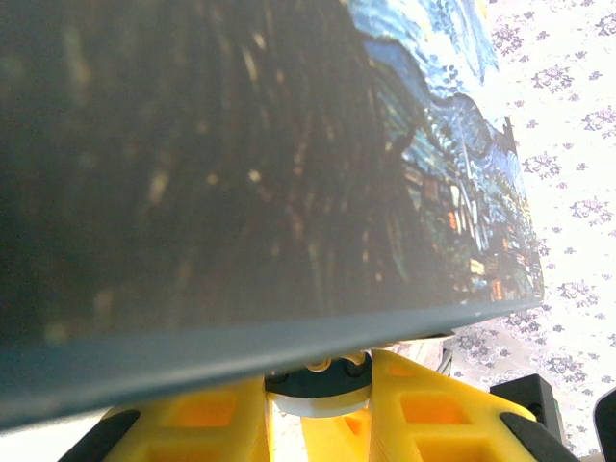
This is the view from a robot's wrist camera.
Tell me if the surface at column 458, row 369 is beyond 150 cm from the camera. No
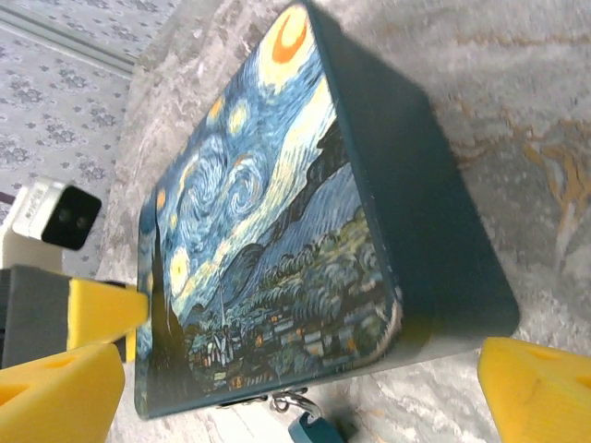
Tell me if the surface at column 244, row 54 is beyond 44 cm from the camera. No
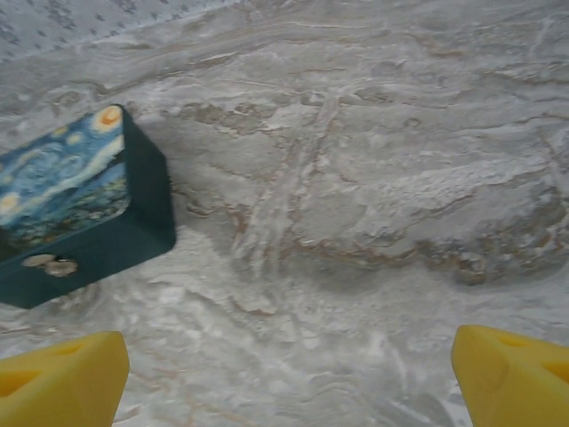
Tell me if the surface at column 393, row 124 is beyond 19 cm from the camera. Yes
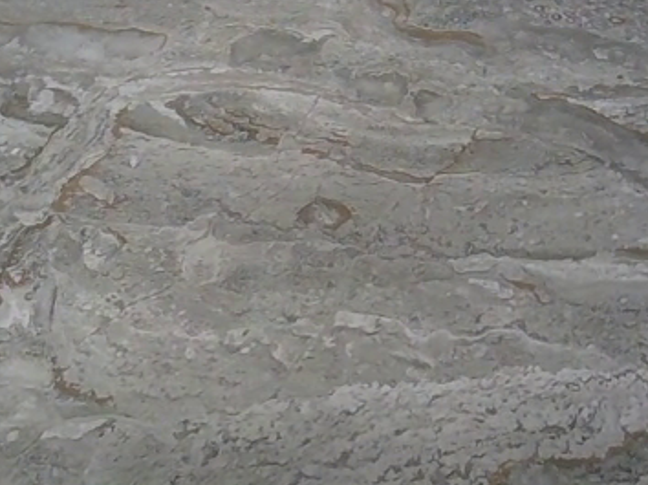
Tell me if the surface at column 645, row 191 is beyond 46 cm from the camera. No
